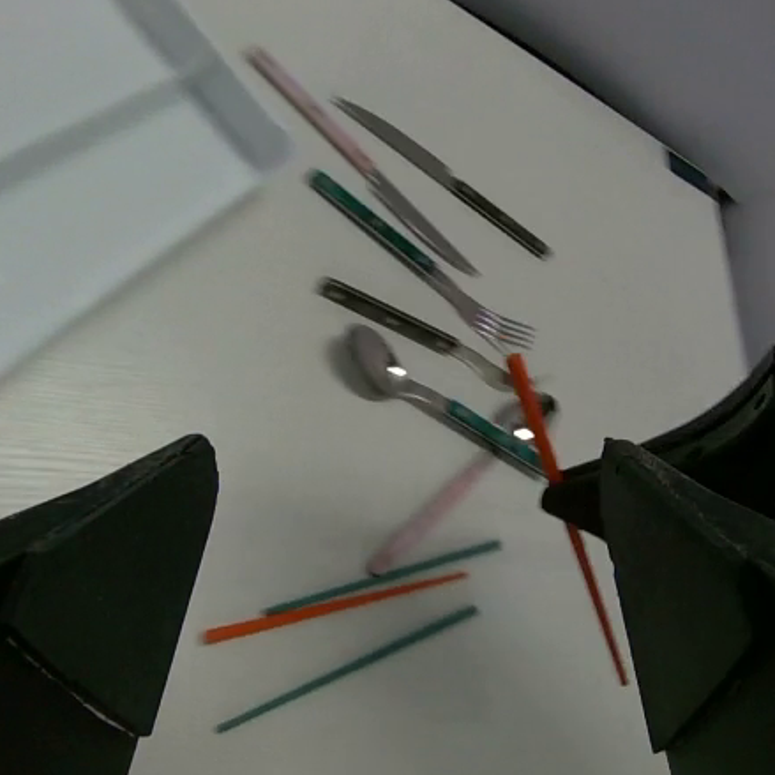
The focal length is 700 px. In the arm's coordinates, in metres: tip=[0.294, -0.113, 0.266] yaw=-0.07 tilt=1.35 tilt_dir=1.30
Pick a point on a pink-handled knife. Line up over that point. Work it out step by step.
Pink-handled knife: at (311, 103)
Where the gripper would land: (67, 557)
Gap right in the image ≈ 0.097 m
Gap up in the image ≈ 0.325 m
Image right, in the arm's axes = (cos(yaw), sin(yaw)) = (cos(-0.07), sin(-0.07)) = (0.998, -0.070)
Image up, in the arm's axes = (-sin(yaw), cos(yaw)) = (0.070, 0.998)
Move = gap right * image right + gap up * image up = 0.097 * (0.998, -0.070) + 0.325 * (0.070, 0.998) = (0.120, 0.318) m
New position = tip + move = (0.294, -0.113) + (0.120, 0.318) = (0.414, 0.205) m
Distance to move = sqrt(0.120^2 + 0.318^2) = 0.340 m
Lined up to begin with (within 0.02 m)? 0.340 >= 0.02, so no
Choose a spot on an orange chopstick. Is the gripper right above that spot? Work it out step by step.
Orange chopstick: at (339, 604)
Where the gripper would land: (67, 557)
Gap right in the image ≈ 0.154 m
Gap up in the image ≈ -0.013 m
Image right, in the arm's axes = (cos(yaw), sin(yaw)) = (cos(-0.07), sin(-0.07)) = (0.998, -0.070)
Image up, in the arm's axes = (-sin(yaw), cos(yaw)) = (0.070, 0.998)
Move = gap right * image right + gap up * image up = 0.154 * (0.998, -0.070) + (-0.013) * (0.070, 0.998) = (0.153, -0.024) m
New position = tip + move = (0.294, -0.113) + (0.153, -0.024) = (0.447, -0.137) m
Distance to move = sqrt(0.153^2 + (-0.024)^2) = 0.155 m
Lined up (within 0.02 m)? 0.155 >= 0.02, so no
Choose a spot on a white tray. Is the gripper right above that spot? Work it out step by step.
White tray: at (53, 156)
Where the gripper would land: (67, 557)
Gap right in the image ≈ -0.048 m
Gap up in the image ≈ 0.204 m
Image right, in the arm's axes = (cos(yaw), sin(yaw)) = (cos(-0.07), sin(-0.07)) = (0.998, -0.070)
Image up, in the arm's axes = (-sin(yaw), cos(yaw)) = (0.070, 0.998)
Move = gap right * image right + gap up * image up = -0.048 * (0.998, -0.070) + 0.204 * (0.070, 0.998) = (-0.034, 0.207) m
New position = tip + move = (0.294, -0.113) + (-0.034, 0.207) = (0.260, 0.094) m
Distance to move = sqrt((-0.034)^2 + 0.207^2) = 0.210 m
Lined up (within 0.02 m)? 0.210 >= 0.02, so no
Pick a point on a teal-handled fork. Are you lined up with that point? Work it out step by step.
Teal-handled fork: at (391, 233)
Where the gripper would land: (67, 557)
Gap right in the image ≈ 0.170 m
Gap up in the image ≈ 0.246 m
Image right, in the arm's axes = (cos(yaw), sin(yaw)) = (cos(-0.07), sin(-0.07)) = (0.998, -0.070)
Image up, in the arm's axes = (-sin(yaw), cos(yaw)) = (0.070, 0.998)
Move = gap right * image right + gap up * image up = 0.170 * (0.998, -0.070) + 0.246 * (0.070, 0.998) = (0.187, 0.234) m
New position = tip + move = (0.294, -0.113) + (0.187, 0.234) = (0.481, 0.121) m
Distance to move = sqrt(0.187^2 + 0.234^2) = 0.300 m
Lined up (within 0.02 m)? 0.300 >= 0.02, so no
